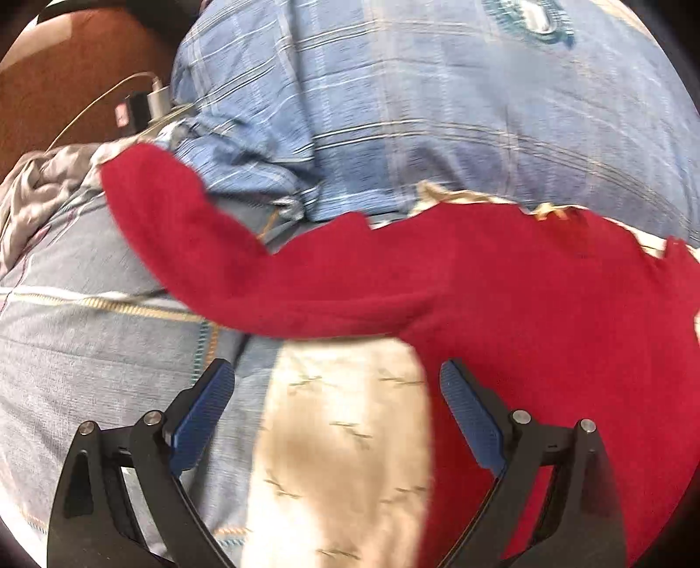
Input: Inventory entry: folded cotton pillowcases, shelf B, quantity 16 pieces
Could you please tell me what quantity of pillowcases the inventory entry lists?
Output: The entry lists 16 pieces.
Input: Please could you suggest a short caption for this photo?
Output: Gripper reaching towards a red garment
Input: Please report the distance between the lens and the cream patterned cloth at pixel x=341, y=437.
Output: About 13.9 centimetres.
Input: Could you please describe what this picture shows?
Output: A gripper with two dark, blue-padded jaws is held over a red garment with one sleeve stretched out to the left, lying on cream patterned fabric and surrounded by blue and grey-blue cloth.
